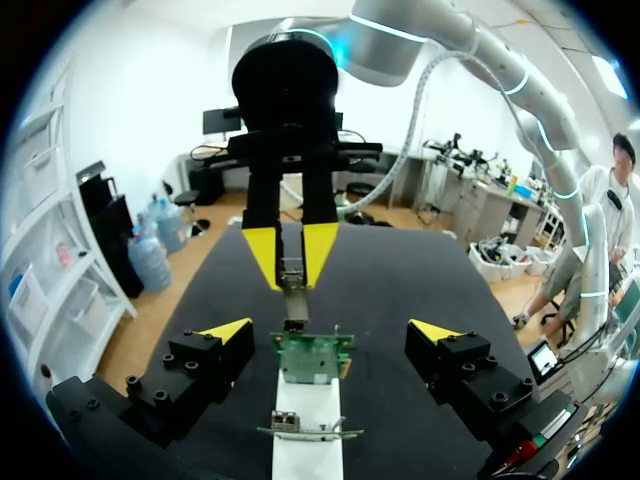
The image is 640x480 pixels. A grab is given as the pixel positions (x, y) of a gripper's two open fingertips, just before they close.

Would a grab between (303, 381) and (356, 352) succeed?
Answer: No

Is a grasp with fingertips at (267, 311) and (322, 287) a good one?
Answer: Yes

